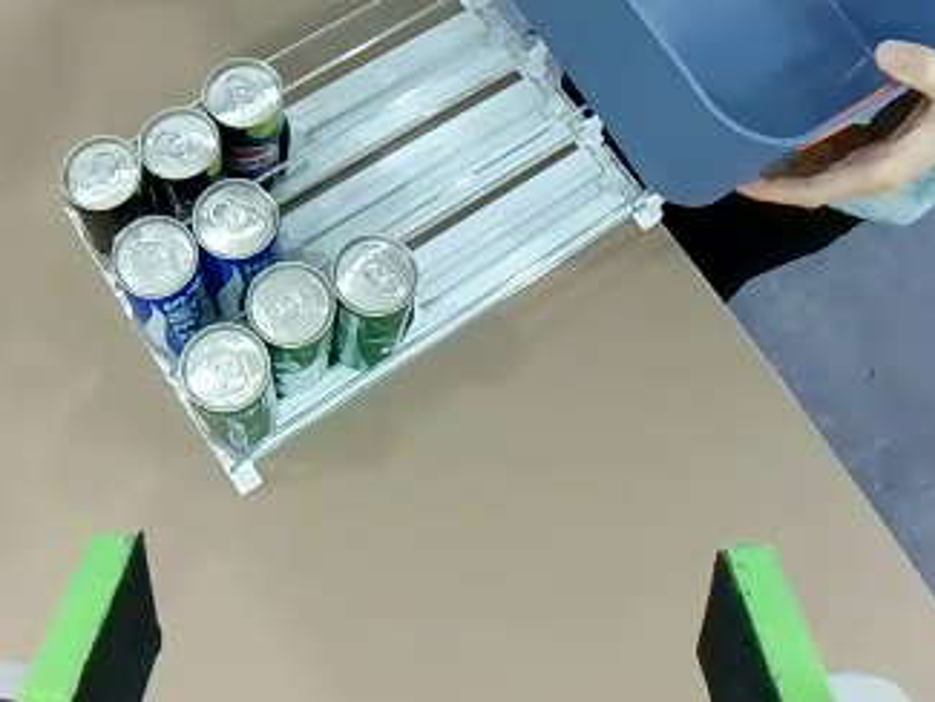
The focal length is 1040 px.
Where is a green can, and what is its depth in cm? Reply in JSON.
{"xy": [372, 277], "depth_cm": 60.3}
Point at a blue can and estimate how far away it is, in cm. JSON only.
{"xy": [156, 251], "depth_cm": 59.4}
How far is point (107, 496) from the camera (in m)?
0.684
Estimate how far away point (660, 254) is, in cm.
77.8
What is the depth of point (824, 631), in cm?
69.1
